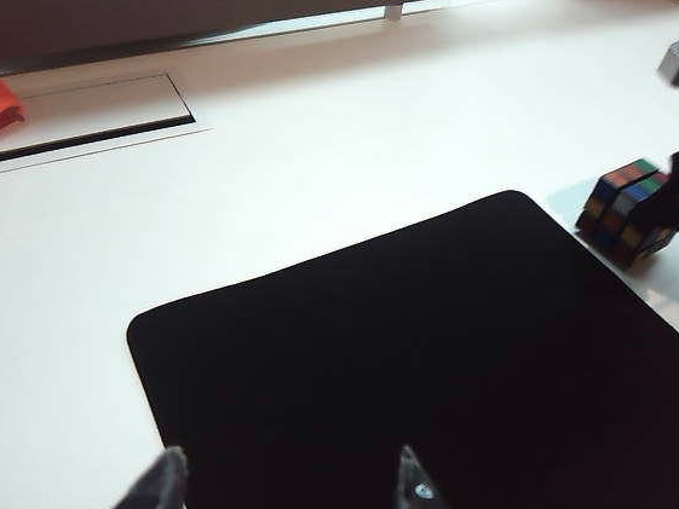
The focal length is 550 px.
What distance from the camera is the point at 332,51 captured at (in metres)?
0.66

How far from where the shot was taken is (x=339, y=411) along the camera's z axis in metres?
0.35

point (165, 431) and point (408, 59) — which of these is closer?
point (165, 431)

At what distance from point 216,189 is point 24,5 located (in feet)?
0.84

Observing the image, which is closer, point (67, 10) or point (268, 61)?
point (67, 10)

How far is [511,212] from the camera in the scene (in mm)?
492

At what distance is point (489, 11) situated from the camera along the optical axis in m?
0.78

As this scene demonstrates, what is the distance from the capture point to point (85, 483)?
0.31 m

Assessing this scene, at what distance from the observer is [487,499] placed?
1.048 ft

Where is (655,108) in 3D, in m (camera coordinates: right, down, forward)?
(0.371, -0.172, 0.646)

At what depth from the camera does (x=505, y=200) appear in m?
0.50

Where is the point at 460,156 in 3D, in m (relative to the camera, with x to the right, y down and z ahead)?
(0.120, -0.098, 0.545)

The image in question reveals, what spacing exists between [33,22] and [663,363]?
2.028ft

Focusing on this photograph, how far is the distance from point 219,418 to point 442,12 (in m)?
0.65

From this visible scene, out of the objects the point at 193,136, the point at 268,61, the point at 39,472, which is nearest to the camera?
the point at 39,472

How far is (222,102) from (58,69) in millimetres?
176

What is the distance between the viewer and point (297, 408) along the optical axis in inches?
13.64

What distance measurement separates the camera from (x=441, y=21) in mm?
745

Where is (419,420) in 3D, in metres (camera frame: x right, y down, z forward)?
(0.051, 0.105, 0.348)

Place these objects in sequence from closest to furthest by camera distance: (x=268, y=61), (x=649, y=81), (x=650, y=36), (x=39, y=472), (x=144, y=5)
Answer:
1. (x=39, y=472)
2. (x=144, y=5)
3. (x=268, y=61)
4. (x=649, y=81)
5. (x=650, y=36)

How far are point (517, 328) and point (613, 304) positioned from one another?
3.46 inches

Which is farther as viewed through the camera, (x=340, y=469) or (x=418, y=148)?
(x=418, y=148)
